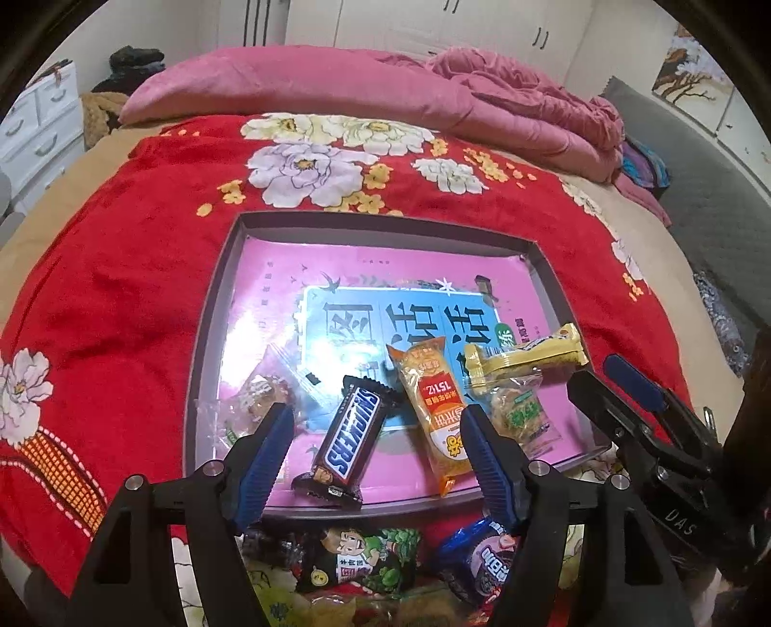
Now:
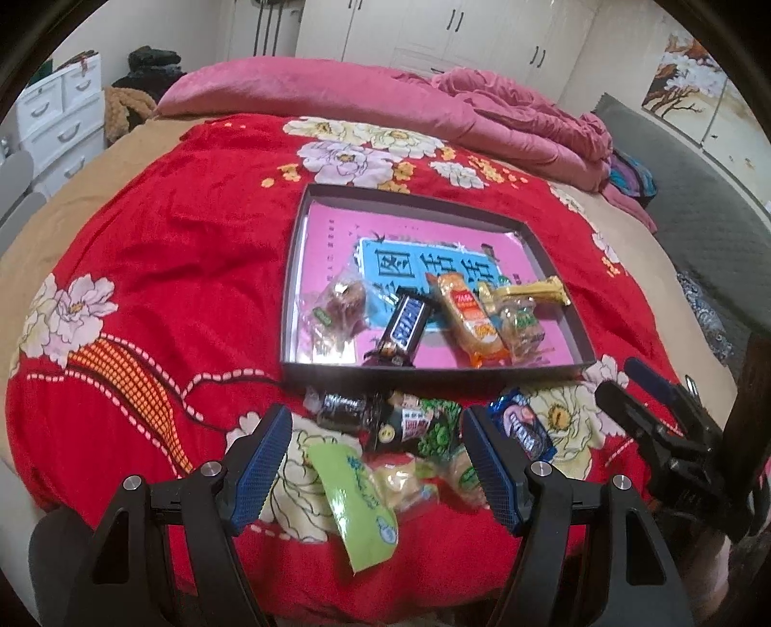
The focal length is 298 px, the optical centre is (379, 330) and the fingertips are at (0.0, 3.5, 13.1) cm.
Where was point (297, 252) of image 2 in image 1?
[216, 320]
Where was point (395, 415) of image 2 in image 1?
[329, 560]
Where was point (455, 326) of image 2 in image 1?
[423, 428]
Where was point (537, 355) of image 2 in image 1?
[536, 449]
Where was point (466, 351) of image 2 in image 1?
[434, 470]
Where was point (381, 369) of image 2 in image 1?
[309, 510]
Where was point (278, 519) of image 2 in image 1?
out of view
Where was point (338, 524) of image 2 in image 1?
out of view
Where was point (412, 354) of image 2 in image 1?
[355, 481]
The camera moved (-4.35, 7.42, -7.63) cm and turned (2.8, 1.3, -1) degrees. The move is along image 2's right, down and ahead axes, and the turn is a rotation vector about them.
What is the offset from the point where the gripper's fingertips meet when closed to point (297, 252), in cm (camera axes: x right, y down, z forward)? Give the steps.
In image 1: (216, 320)
Lens distortion: too large to triangulate
Depth ≈ 26.3 cm
Right of the camera ≈ -7.6 cm
Down from the camera ≈ -7.3 cm
Offset = (right, down, depth) - fingertips = (-7.6, -7.3, 26.3) - (0.0, 3.5, 13.1) = (-7.6, -10.8, 13.2) cm
Between the fingers? no
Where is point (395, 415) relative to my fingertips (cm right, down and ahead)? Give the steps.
In image 1: (329, 560)
Lens distortion: too large to triangulate
Depth ≈ 19.4 cm
Right of the camera ≈ 1.1 cm
Down from the camera ≈ 5.7 cm
Offset = (right, down, depth) - fingertips = (1.1, 5.7, 19.4) - (0.0, 3.5, 13.1) = (1.1, 2.2, 6.3) cm
Between the fingers? no
